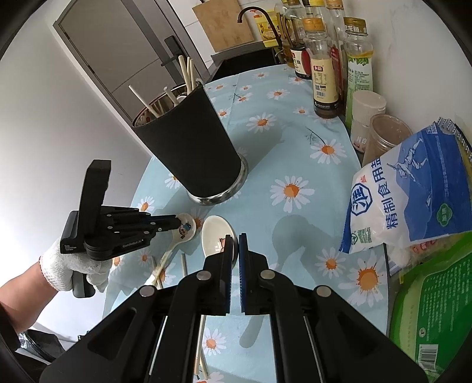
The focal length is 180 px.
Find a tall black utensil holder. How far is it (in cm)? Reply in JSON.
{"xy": [189, 138], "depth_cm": 20.0}
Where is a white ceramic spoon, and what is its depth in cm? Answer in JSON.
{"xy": [187, 229], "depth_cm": 27.6}
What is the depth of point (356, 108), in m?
0.186
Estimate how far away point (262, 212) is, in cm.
25.1
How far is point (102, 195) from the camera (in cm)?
15.7
